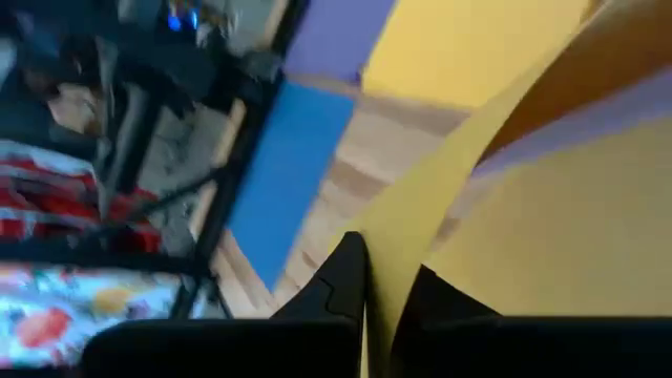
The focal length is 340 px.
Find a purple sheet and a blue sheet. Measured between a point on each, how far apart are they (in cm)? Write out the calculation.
Purple sheet: at (343, 22), depth ≈ 51.8 cm
Blue sheet: at (311, 113), depth ≈ 53.9 cm
Gap across the image ≈ 14.4 cm
Depth gap = 53.9 − 51.8 = 2.1 cm
Total distance = √(gap across the image² + depth gap²) = √(14.4² + 2.1²) = 14.6 cm
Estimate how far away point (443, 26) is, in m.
0.367
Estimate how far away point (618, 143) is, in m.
0.230
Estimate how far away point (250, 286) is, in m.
0.553
